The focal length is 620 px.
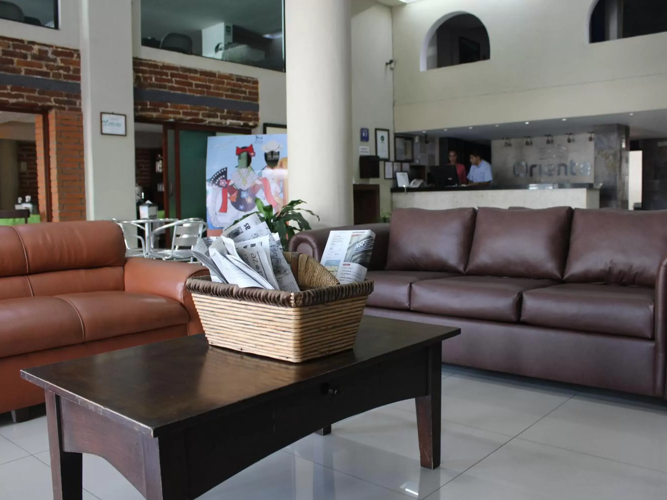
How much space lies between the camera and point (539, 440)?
2.57 meters

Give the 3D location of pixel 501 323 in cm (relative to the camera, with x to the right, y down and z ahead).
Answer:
(92, 40, 334)

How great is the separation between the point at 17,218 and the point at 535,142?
9896mm

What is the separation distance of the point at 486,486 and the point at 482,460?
23 cm

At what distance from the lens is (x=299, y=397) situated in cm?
170

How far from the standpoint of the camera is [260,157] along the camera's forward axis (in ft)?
27.0

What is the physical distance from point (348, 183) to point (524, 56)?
18.8 ft

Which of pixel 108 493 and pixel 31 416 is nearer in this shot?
pixel 108 493

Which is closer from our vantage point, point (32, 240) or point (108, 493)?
point (108, 493)

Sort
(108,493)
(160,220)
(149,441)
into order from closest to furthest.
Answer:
1. (149,441)
2. (108,493)
3. (160,220)

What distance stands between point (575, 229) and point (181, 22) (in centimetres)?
647

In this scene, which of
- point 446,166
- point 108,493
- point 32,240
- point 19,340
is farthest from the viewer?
point 446,166

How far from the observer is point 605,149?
36.8ft

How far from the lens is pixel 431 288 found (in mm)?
3600

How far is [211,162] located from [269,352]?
267 inches

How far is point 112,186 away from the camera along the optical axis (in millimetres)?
7362

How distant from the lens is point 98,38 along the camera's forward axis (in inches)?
282

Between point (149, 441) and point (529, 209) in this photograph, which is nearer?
point (149, 441)

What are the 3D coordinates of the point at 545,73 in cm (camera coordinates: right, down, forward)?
(345, -287, 994)

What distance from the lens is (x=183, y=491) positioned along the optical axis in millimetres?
1411

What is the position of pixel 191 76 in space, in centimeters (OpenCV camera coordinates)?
(-189, -232, 827)

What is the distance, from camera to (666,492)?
6.80 ft

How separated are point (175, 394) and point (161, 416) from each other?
0.16 m
